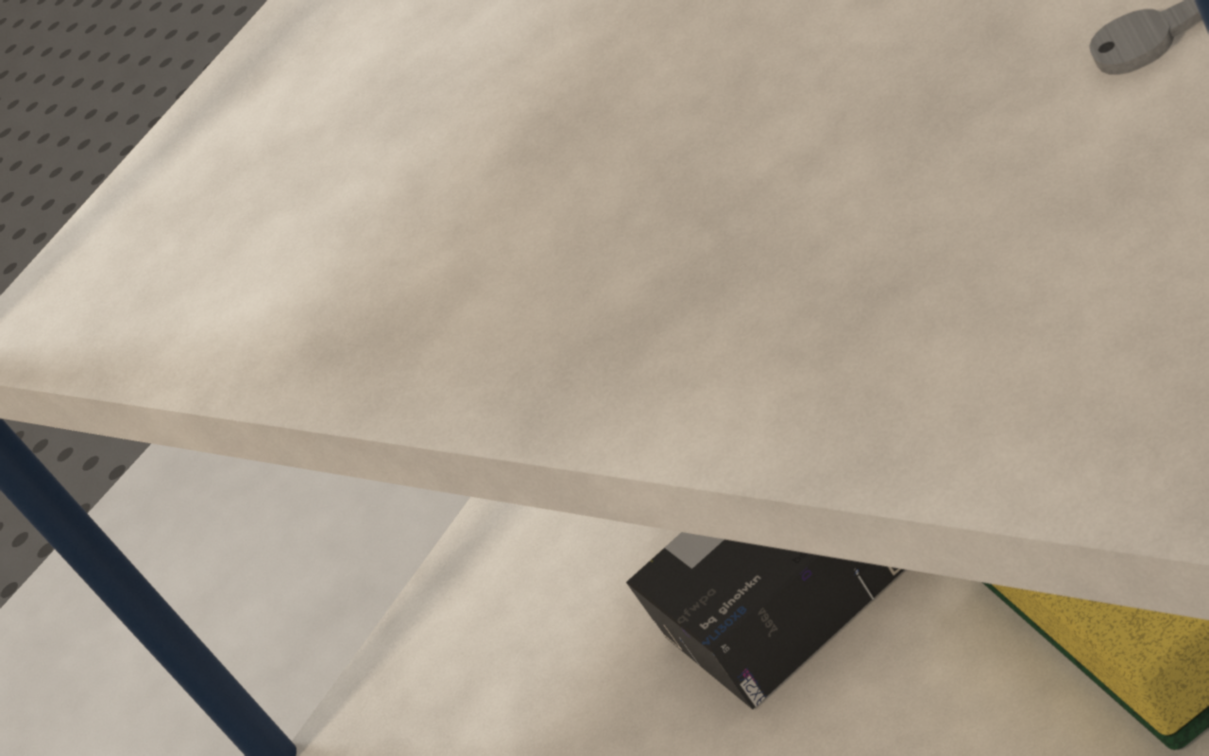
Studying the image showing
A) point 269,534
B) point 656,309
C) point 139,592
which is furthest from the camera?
point 269,534

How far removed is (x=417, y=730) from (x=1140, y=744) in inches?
10.34

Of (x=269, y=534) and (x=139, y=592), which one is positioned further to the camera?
(x=269, y=534)

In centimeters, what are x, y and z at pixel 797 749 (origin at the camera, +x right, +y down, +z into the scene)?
(5.9, 11.3, 70.8)

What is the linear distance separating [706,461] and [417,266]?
0.146 m

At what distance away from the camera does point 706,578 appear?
2.419 ft

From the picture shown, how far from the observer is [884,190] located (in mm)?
542

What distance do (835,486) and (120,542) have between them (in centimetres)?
59.8

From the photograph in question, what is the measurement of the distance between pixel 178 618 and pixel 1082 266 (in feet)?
1.302

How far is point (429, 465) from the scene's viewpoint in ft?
1.847

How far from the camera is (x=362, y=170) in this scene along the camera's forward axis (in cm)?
67.4

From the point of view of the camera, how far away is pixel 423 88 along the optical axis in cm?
69.3

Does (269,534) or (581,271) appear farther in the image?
(269,534)

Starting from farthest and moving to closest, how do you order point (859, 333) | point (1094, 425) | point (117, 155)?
1. point (117, 155)
2. point (859, 333)
3. point (1094, 425)

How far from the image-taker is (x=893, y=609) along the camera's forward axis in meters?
0.731

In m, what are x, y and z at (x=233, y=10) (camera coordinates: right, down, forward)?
(-0.500, -0.495, 3.148)

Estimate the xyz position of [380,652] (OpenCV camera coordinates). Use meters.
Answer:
(-0.081, 0.099, 0.842)

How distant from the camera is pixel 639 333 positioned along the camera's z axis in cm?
54.8

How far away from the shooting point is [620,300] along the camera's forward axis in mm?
562

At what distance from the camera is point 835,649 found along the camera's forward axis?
2.398 feet

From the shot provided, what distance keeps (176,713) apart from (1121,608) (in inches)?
16.13

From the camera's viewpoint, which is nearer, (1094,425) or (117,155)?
(1094,425)

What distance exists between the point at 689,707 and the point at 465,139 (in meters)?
0.204
